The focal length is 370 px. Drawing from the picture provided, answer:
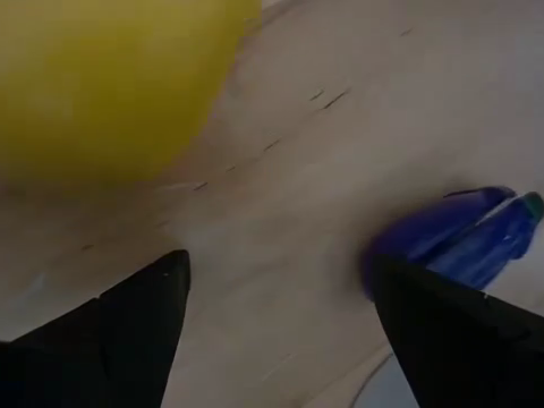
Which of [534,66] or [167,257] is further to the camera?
[534,66]

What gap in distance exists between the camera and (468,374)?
6.9 centimetres

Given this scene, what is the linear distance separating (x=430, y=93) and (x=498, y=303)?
7.9 cm

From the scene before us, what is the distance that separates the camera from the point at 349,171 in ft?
0.407

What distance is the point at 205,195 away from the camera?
0.105 meters

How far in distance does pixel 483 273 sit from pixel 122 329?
11.3cm

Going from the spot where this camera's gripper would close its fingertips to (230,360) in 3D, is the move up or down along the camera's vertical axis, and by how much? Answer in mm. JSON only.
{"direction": "down", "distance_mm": 35}

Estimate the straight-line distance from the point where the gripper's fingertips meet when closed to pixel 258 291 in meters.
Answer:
0.018

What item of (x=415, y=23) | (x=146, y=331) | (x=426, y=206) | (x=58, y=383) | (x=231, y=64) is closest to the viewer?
(x=58, y=383)

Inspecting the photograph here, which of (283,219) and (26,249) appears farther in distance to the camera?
(283,219)

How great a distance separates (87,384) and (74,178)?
0.055 metres

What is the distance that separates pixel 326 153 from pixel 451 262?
0.052m

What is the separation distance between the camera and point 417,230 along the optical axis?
0.123m

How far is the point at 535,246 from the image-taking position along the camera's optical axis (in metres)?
0.185

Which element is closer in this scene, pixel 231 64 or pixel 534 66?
pixel 231 64

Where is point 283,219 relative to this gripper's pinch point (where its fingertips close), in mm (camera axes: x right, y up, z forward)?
(1, 15, 9)

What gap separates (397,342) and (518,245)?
64 millimetres

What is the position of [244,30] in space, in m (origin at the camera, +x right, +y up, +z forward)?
(-0.007, 0.045, 0.095)

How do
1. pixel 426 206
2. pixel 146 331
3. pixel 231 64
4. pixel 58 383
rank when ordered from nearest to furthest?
pixel 58 383 → pixel 146 331 → pixel 231 64 → pixel 426 206

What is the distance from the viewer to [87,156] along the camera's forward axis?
3.44 inches

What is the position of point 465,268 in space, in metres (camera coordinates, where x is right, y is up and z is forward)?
(0.061, -0.020, 0.120)

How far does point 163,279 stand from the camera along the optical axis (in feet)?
0.272

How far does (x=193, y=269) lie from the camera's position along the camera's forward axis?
0.111 meters

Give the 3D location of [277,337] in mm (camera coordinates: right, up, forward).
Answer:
(2, -48, 133)

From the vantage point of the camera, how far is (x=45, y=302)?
0.311 ft

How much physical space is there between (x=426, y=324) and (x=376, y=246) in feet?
0.191

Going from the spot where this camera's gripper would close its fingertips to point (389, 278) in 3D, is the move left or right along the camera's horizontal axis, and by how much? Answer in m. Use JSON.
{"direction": "right", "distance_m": 0.027}
